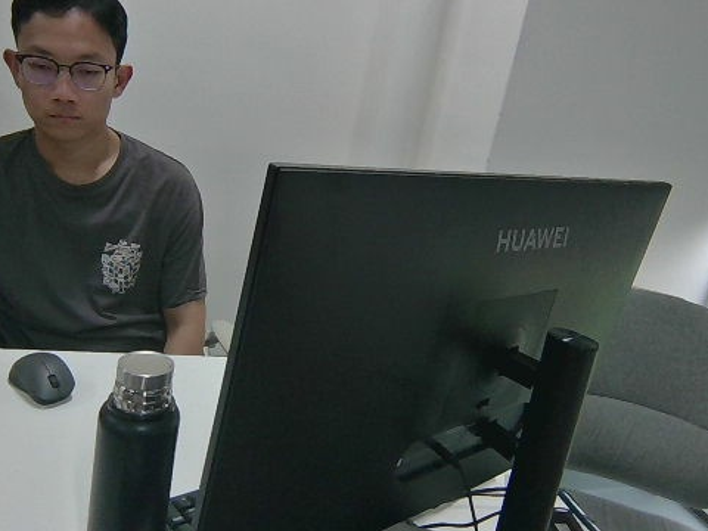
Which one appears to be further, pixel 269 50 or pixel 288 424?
pixel 269 50

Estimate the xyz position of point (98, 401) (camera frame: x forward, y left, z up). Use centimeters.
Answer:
(92.7, 34.9, -18.6)

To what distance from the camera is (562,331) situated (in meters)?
0.556

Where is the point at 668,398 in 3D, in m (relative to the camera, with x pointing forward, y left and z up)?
(1.523, -0.694, -0.294)

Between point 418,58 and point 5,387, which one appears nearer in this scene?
point 5,387

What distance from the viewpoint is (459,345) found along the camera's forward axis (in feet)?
1.802

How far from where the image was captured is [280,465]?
0.476 metres

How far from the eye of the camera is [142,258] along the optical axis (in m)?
1.260

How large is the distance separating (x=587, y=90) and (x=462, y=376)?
144.7cm

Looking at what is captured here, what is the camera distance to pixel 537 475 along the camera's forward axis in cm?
56.0

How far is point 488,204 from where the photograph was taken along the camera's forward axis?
1.666 ft

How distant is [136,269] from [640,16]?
4.679ft

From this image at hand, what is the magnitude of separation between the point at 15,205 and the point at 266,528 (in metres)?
0.917

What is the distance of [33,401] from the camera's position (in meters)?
0.897

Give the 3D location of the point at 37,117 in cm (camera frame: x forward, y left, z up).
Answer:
(110.8, 52.3, 24.5)

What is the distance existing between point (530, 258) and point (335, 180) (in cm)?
23.6

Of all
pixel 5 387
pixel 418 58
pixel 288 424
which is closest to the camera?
pixel 288 424

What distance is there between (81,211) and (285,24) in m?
1.223

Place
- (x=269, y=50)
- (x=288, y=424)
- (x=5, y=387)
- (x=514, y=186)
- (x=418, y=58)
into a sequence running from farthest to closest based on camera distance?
1. (x=269, y=50)
2. (x=418, y=58)
3. (x=5, y=387)
4. (x=514, y=186)
5. (x=288, y=424)

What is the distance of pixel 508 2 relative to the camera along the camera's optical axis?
5.721 feet

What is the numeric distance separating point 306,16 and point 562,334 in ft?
6.205

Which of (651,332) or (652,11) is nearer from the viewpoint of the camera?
(651,332)

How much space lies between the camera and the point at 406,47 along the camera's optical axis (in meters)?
1.973
